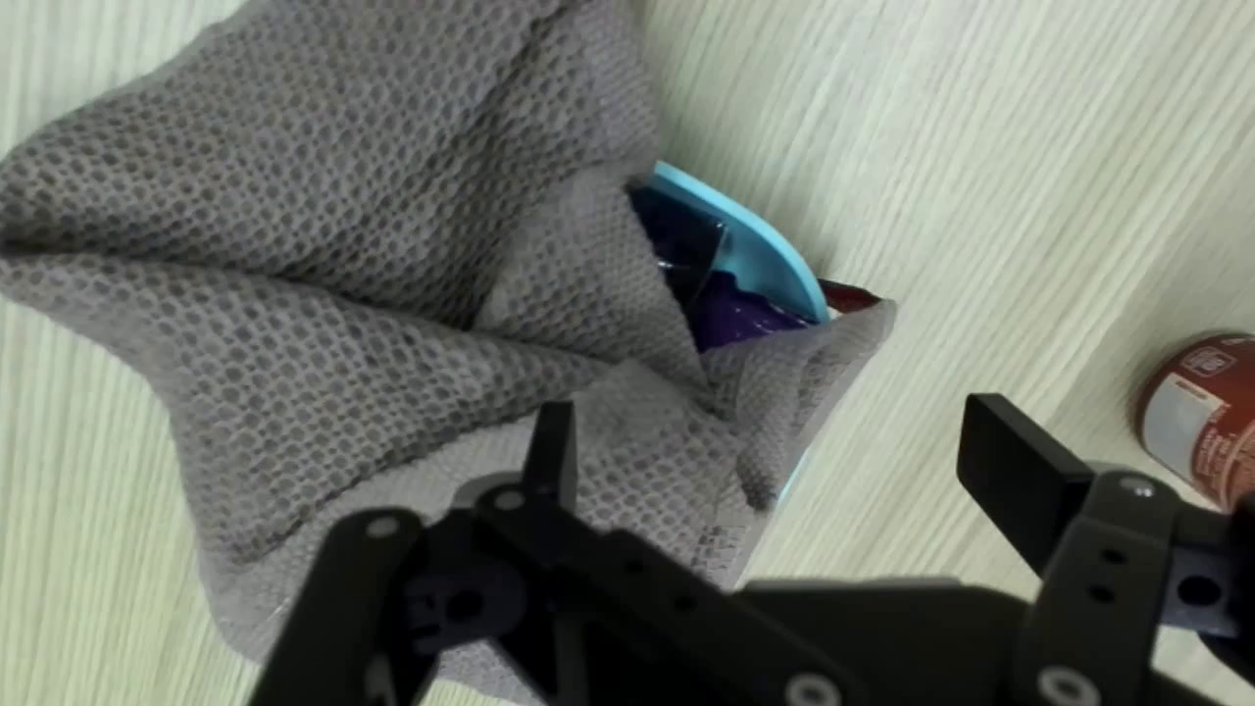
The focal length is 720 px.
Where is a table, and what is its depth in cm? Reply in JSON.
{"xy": [980, 147], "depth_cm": 23.2}
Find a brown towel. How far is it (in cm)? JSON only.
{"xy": [392, 197], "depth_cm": 19.4}
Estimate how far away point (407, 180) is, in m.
0.19
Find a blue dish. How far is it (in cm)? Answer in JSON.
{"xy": [764, 248], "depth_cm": 21.7}
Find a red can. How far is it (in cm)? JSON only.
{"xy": [1206, 417], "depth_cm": 24.2}
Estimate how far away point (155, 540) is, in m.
0.27
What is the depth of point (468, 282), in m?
0.21
